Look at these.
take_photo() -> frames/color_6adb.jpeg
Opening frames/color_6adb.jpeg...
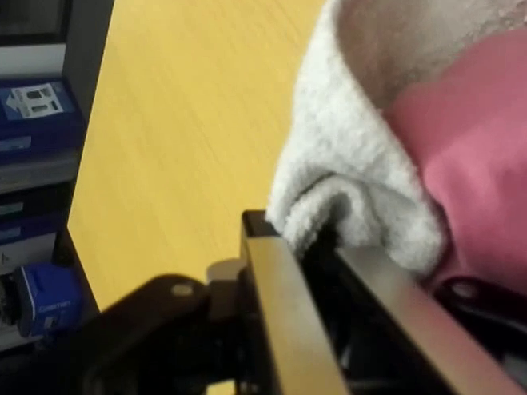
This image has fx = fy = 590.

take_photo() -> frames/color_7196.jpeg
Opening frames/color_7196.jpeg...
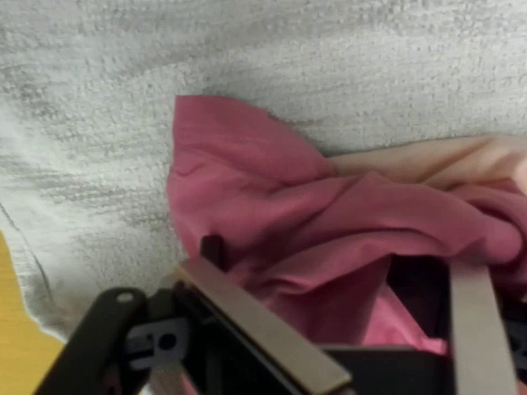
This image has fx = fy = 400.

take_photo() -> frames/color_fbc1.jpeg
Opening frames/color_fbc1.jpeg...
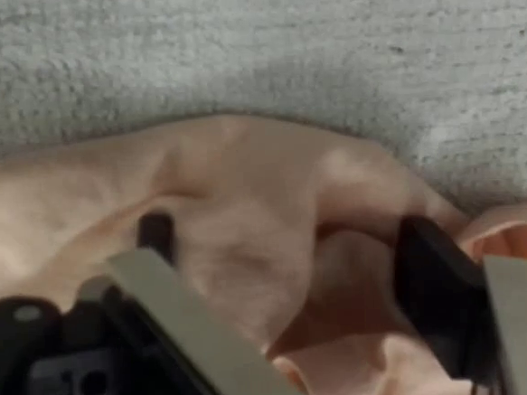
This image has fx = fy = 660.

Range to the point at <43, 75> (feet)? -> 0.5
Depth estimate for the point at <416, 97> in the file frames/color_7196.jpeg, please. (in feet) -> 0.6
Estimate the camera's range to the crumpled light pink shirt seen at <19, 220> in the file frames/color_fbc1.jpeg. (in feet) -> 0.5
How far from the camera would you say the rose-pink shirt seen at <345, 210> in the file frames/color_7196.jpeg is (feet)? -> 0.5
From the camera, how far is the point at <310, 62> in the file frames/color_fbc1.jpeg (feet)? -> 0.5
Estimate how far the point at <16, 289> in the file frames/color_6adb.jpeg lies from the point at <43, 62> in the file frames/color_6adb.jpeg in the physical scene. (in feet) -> 4.2
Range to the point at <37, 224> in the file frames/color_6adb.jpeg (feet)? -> 8.8
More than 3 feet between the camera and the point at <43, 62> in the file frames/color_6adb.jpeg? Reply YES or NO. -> YES
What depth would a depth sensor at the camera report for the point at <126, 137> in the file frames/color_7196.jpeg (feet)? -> 0.6
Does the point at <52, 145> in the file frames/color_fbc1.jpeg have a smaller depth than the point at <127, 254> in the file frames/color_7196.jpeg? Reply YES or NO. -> YES
